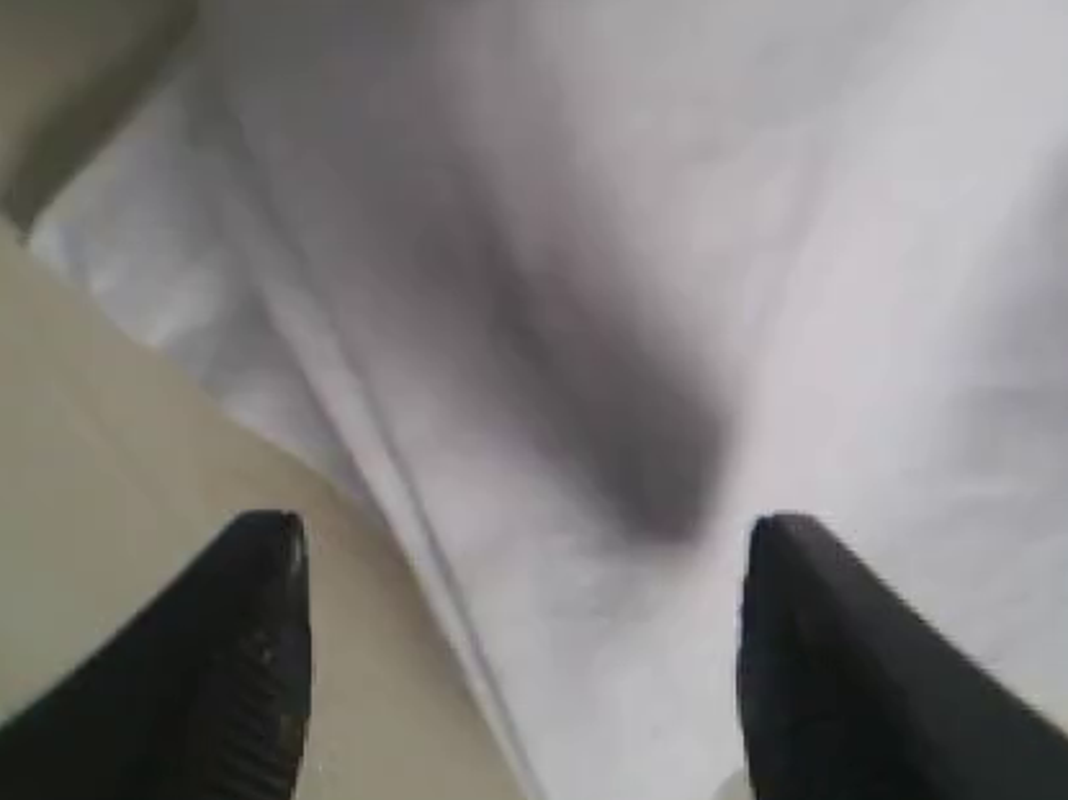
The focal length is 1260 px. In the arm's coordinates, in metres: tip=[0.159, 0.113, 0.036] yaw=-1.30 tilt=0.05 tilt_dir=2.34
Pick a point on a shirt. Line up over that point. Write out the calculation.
Shirt: pixel (865, 150)
Spot straight below the gripper: (532, 367)
Error right in the image ≈ 0.039 m
Error up in the image ≈ 0.030 m
Image right, in the arm's axes = (cos(yaw), sin(yaw)) = (cos(-1.30), sin(-1.30)) = (0.267, -0.964)
Image up, in the arm's axes = (-sin(yaw), cos(yaw)) = (0.964, 0.267)
Move = error right × image right + error up × image up = 0.039 × (0.267, -0.964) + 0.030 × (0.964, 0.267) = (0.039, -0.030) m
Target = tip + move = (0.159, 0.113) + (0.039, -0.030) = (0.198, 0.083) m
Distance to move = √(0.039² + (-0.030)²) = 0.049 m
Lined up before the move (within 0.02 m)? 0.049 ≥ 0.02, so no
